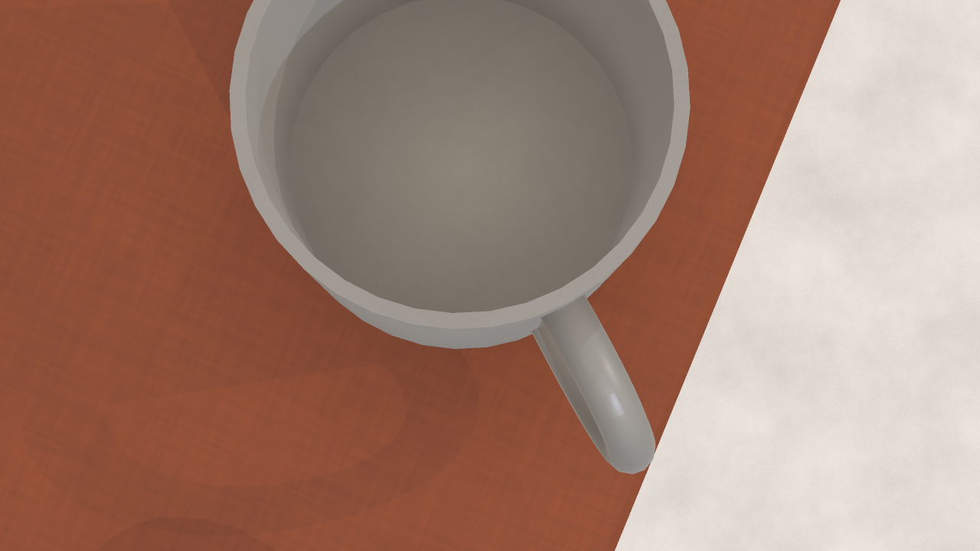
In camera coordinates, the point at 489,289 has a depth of 45.4 centimeters.
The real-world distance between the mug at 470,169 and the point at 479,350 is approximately 4.3 centimeters.
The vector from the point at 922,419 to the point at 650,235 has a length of 75.8 centimeters.
